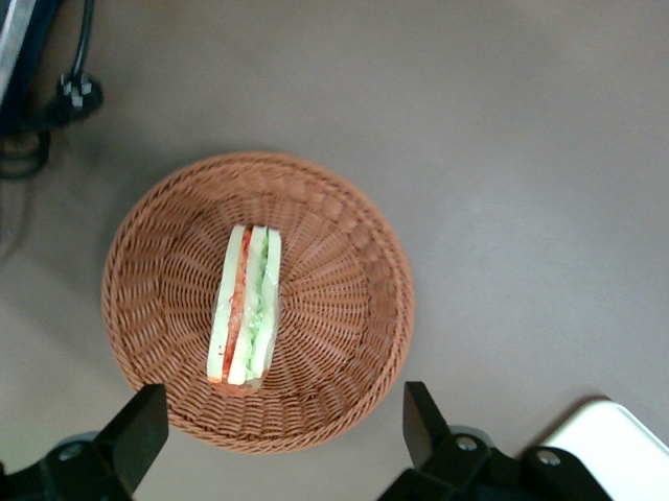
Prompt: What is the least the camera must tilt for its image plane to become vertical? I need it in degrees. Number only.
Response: 82

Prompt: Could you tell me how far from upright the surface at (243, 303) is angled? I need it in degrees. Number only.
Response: 42

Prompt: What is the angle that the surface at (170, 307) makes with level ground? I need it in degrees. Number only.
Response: 4

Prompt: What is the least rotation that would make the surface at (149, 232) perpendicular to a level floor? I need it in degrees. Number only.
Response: 26

